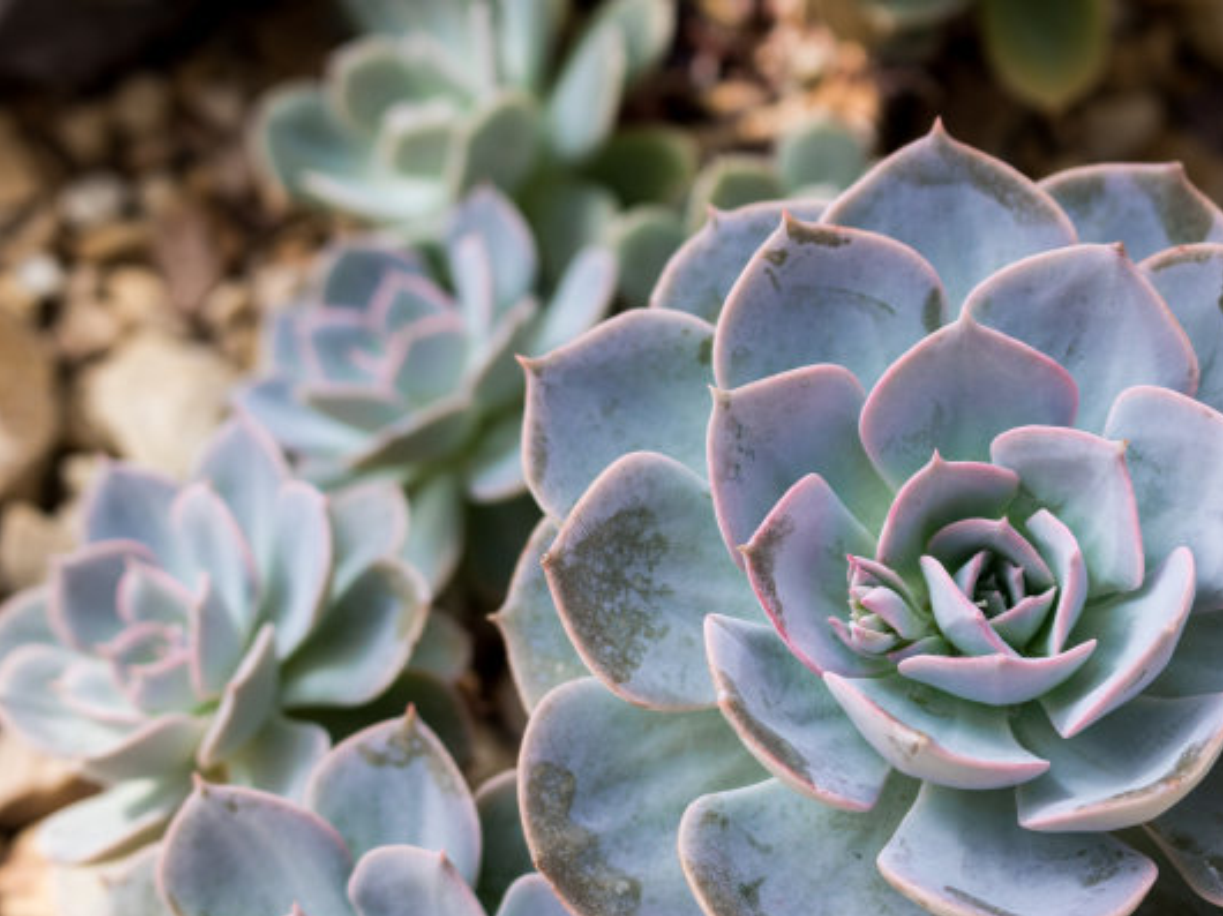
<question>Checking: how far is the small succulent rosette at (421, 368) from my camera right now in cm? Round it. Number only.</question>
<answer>47</answer>
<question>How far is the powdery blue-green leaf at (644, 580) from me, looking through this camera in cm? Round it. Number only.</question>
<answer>36</answer>
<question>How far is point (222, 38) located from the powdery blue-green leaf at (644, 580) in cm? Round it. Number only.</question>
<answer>35</answer>
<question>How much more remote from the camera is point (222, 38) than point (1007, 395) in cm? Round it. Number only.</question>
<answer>29</answer>
